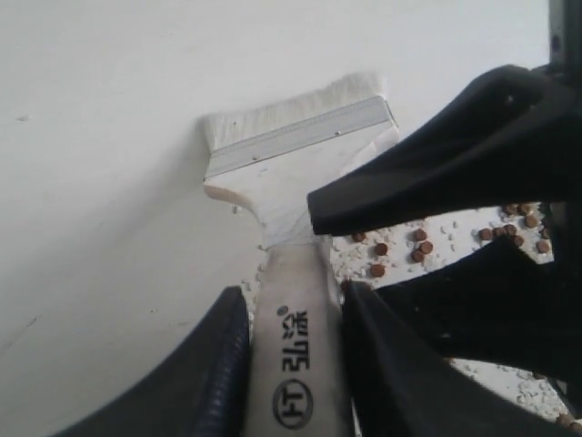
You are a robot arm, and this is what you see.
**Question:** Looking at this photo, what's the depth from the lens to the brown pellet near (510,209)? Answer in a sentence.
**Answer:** Along the camera's viewing axis, the brown pellet near (510,209) is 28.7 centimeters out.

